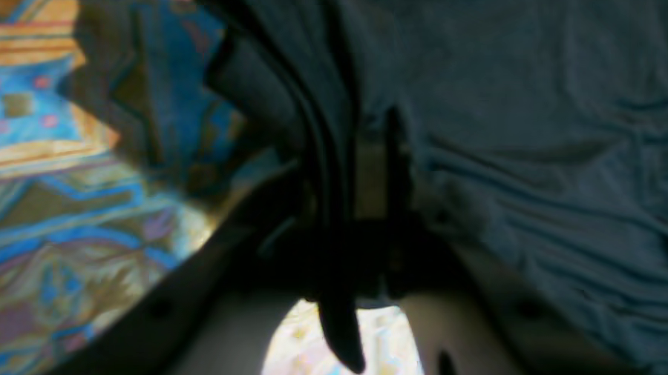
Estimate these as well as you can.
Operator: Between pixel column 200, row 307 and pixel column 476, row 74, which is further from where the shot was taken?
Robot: pixel column 476, row 74
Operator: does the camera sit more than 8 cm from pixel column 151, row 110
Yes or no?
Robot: yes
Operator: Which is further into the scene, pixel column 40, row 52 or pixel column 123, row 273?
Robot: pixel column 123, row 273
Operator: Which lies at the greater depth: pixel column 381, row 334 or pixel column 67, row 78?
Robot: pixel column 381, row 334
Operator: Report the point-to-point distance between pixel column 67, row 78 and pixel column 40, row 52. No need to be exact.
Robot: 1 cm
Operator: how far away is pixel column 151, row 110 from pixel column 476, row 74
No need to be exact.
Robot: 18 cm
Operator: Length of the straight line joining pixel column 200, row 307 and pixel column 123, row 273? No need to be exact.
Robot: 11 cm
